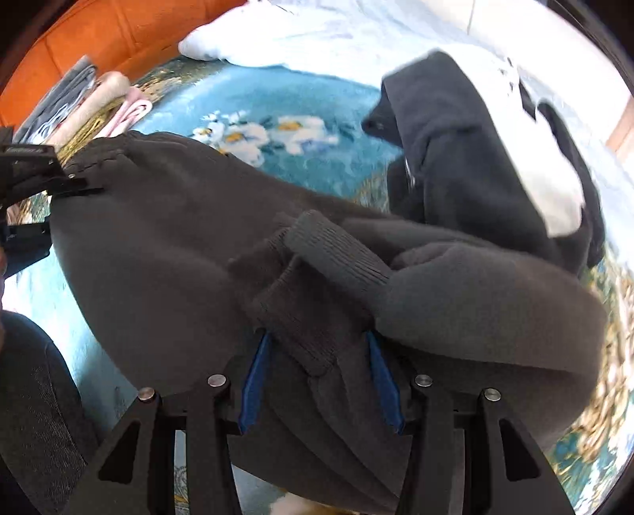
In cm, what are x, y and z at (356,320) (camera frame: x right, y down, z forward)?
(1.9, 2.2, 11.0)

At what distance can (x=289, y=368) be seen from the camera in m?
0.111

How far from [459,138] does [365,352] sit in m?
0.170

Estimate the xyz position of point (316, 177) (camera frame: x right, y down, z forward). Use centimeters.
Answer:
(0.1, -10.2, 25.0)

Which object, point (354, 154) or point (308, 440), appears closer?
point (308, 440)

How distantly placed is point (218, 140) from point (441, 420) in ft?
1.239

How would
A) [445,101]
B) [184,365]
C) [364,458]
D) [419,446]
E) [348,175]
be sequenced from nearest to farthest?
[419,446], [364,458], [184,365], [445,101], [348,175]

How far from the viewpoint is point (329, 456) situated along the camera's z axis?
0.097 m

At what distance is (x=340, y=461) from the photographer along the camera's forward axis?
0.095 m

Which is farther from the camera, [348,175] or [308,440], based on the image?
[348,175]

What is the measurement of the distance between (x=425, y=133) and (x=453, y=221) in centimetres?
7.4

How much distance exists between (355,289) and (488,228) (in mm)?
117

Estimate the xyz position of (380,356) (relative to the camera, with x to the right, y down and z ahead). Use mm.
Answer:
(26, 34, 91)

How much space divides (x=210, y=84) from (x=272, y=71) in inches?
5.73

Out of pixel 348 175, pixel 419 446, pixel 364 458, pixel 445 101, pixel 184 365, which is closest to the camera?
pixel 419 446

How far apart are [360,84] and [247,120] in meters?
0.194

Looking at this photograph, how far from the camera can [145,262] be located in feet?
0.464

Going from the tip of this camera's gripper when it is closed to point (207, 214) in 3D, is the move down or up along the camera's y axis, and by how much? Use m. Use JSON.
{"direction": "up", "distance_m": 0.078}

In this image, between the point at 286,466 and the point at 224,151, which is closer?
the point at 286,466

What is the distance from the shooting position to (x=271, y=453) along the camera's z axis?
101mm

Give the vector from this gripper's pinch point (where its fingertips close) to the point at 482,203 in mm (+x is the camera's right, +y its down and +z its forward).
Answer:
(117, -85, 9)

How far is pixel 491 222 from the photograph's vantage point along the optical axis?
0.449 feet

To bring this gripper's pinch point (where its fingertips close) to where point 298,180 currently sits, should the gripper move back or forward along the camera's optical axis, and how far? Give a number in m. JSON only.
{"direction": "forward", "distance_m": 0.120}

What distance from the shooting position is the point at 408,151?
16.9cm

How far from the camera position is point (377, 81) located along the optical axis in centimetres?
29.1

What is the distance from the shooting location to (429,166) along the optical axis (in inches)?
6.13

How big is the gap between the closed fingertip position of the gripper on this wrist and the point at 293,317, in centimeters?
2.6
